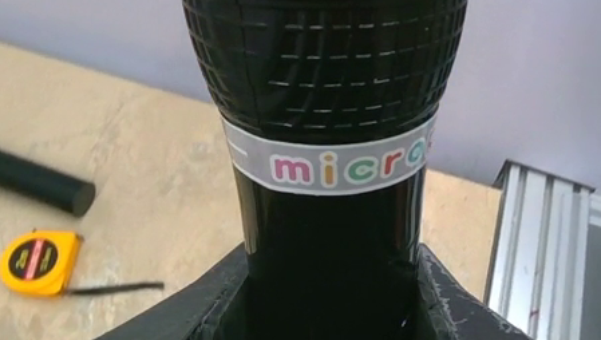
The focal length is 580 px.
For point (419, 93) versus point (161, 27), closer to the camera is point (419, 93).
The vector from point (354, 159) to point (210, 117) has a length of 56.5 cm.
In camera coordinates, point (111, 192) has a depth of 59.2 cm.
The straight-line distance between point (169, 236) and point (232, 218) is 6.1 cm.
